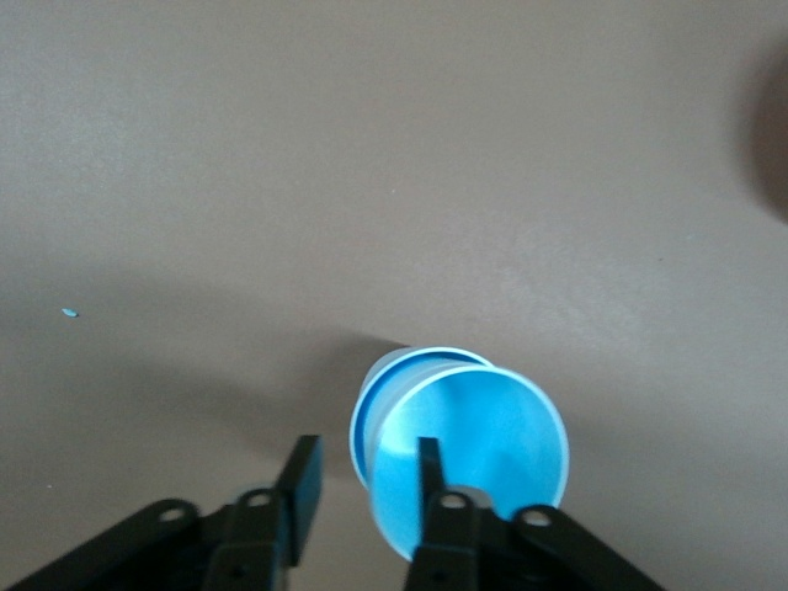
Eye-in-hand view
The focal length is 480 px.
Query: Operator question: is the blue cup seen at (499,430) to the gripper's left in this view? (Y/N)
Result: N.
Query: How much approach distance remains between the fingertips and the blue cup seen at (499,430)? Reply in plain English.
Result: The gripper's remaining advance to be level with the blue cup seen at (499,430) is 7.2 centimetres.
